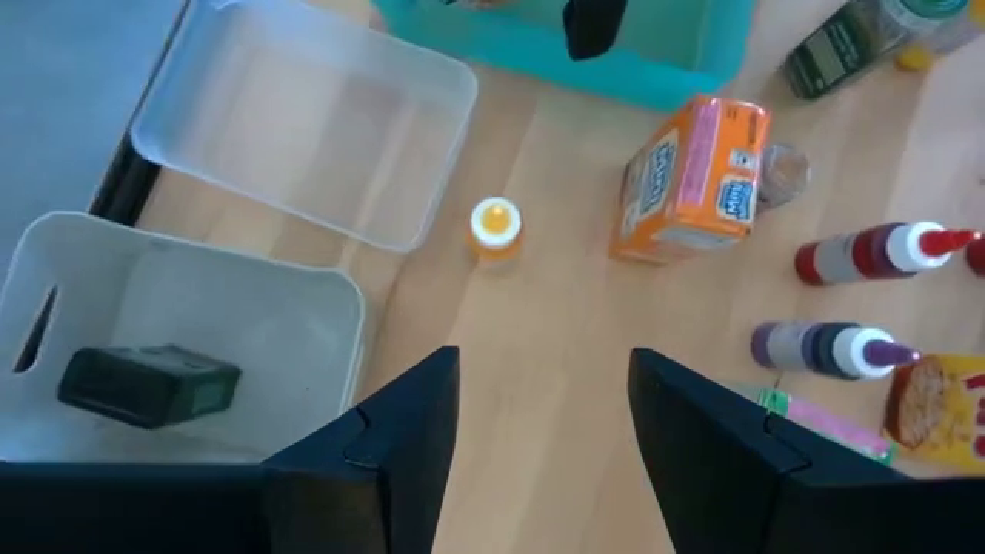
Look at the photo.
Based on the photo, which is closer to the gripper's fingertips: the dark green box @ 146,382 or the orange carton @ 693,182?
orange carton

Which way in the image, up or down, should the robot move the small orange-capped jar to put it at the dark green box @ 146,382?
down

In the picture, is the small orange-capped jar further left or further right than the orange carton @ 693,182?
left

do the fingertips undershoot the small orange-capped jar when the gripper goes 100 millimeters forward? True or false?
True

